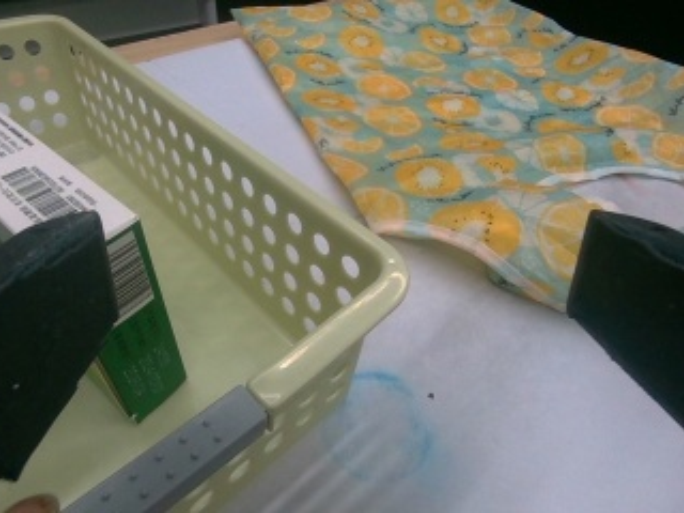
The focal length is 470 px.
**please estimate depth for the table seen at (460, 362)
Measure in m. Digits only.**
0.223

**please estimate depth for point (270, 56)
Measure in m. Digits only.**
0.424

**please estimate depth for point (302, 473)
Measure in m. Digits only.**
0.178

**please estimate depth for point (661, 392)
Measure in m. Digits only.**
0.072

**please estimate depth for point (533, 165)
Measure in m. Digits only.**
0.337

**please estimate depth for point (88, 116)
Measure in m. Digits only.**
0.299

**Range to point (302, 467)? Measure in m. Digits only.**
0.180

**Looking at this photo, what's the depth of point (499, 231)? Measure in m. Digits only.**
0.262

